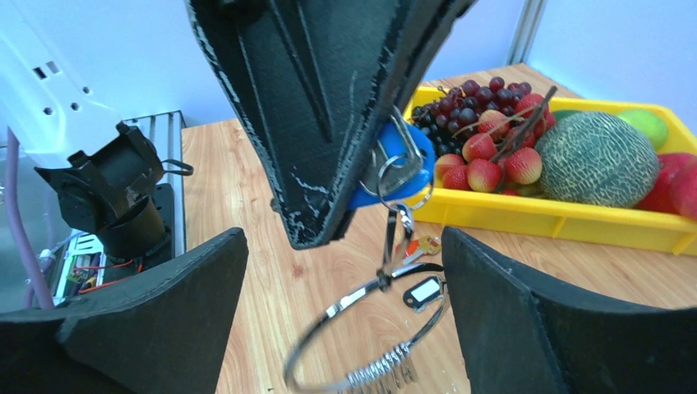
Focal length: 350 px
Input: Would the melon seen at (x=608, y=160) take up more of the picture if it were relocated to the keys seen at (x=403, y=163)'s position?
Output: yes
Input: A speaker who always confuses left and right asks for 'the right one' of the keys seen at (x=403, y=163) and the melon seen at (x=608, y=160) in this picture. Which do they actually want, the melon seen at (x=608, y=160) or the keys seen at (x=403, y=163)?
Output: the keys
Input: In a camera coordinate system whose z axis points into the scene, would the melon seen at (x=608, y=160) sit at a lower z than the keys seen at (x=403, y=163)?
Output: no
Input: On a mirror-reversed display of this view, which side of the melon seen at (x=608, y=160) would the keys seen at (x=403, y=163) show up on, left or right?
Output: right
